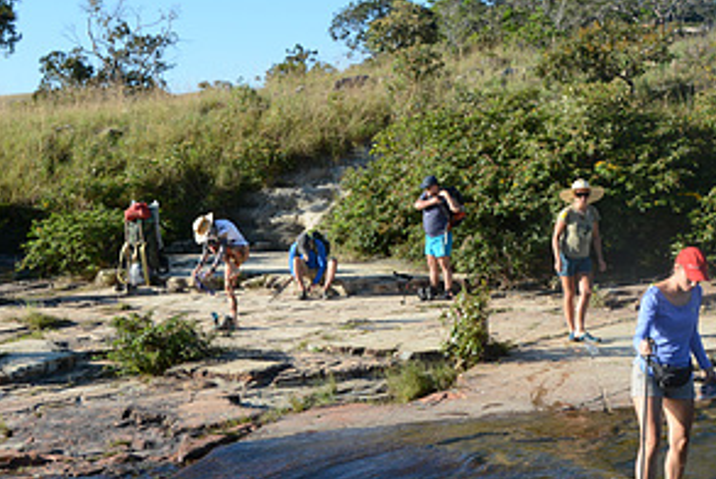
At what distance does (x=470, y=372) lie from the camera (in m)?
12.0

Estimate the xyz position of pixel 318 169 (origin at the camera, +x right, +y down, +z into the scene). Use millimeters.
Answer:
(-865, -1507, 24441)

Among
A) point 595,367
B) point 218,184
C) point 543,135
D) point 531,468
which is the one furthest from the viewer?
point 218,184

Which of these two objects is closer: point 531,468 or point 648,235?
point 531,468

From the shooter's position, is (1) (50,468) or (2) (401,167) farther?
(2) (401,167)

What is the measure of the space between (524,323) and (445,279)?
1.94 metres

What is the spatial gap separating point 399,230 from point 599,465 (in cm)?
1074

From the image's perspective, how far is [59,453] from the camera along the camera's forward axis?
1007cm

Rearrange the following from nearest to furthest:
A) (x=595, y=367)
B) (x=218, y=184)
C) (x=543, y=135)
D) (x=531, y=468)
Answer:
(x=531, y=468)
(x=595, y=367)
(x=543, y=135)
(x=218, y=184)

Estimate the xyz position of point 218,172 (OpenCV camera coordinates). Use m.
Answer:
(-2.96, -1.41, 23.55)

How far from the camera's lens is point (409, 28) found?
28.6 metres

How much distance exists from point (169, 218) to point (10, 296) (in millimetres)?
4295

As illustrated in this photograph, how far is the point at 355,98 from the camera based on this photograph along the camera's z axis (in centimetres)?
2545

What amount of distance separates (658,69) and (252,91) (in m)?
10.0

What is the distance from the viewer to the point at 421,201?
52.0 feet

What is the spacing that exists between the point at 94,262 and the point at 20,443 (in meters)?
9.97

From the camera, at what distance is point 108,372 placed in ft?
42.8

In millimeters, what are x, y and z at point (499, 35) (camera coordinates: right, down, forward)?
(3805, -5452, 30550)

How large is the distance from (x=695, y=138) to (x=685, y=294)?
11.0 metres

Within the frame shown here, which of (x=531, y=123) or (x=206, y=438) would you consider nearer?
(x=206, y=438)

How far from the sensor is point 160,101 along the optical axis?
27838mm

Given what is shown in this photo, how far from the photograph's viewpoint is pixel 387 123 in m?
24.7

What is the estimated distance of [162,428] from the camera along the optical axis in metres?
10.6
